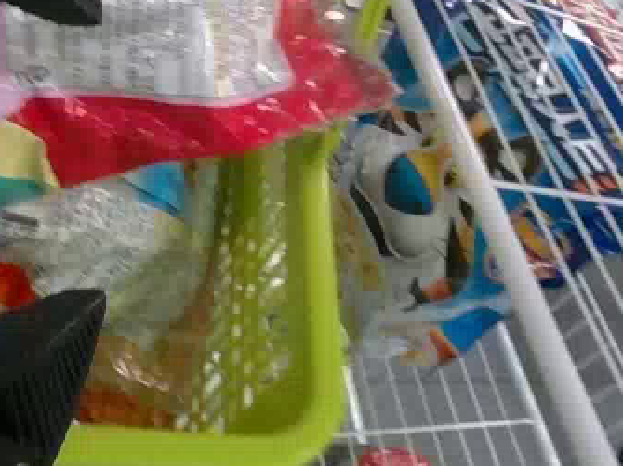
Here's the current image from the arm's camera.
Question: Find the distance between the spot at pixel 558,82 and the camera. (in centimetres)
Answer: 47.9 centimetres

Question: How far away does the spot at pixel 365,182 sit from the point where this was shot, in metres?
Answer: 0.560 metres

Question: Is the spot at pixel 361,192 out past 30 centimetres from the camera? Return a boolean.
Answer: true

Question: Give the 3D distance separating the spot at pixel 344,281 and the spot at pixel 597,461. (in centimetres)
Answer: 34.2 centimetres

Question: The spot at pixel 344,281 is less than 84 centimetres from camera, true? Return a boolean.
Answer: true

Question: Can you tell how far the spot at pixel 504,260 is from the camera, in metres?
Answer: 0.283 metres

